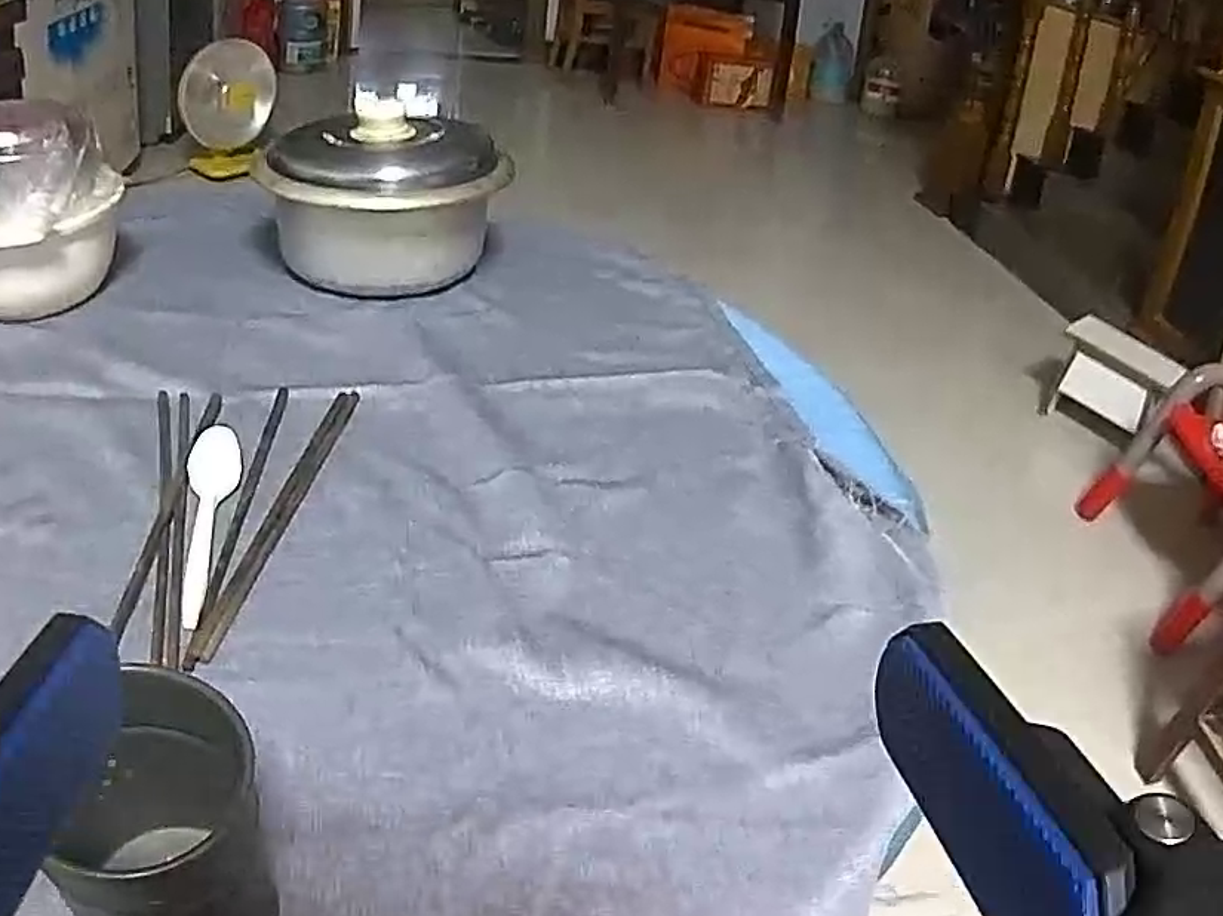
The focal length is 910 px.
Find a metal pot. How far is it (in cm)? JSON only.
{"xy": [381, 190], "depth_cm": 69.3}
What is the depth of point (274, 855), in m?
0.314
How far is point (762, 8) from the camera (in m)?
4.185
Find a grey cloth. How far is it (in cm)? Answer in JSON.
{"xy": [587, 812], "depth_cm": 34.5}
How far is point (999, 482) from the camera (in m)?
1.633
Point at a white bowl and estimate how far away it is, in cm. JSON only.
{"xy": [34, 277], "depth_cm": 64.9}
